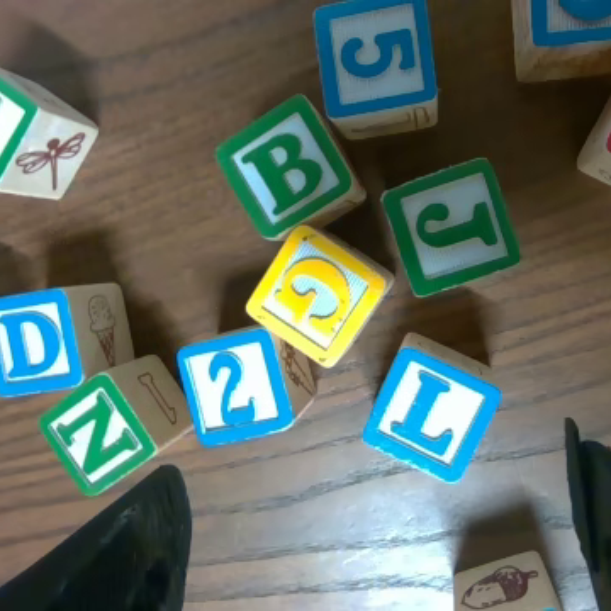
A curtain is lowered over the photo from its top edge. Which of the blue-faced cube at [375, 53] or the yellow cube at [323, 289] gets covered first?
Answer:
the blue-faced cube
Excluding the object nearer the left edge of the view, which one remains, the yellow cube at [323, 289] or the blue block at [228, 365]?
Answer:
the yellow cube
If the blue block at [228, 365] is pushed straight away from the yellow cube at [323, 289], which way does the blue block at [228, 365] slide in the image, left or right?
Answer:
left
